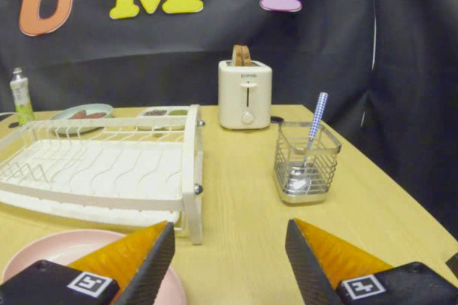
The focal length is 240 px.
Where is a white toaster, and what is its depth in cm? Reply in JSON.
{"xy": [244, 80], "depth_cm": 51.8}
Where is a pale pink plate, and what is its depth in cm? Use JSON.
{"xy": [58, 247], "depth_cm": 17.2}
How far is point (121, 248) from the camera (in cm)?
9.9
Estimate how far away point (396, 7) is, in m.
0.616
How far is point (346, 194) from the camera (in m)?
0.339
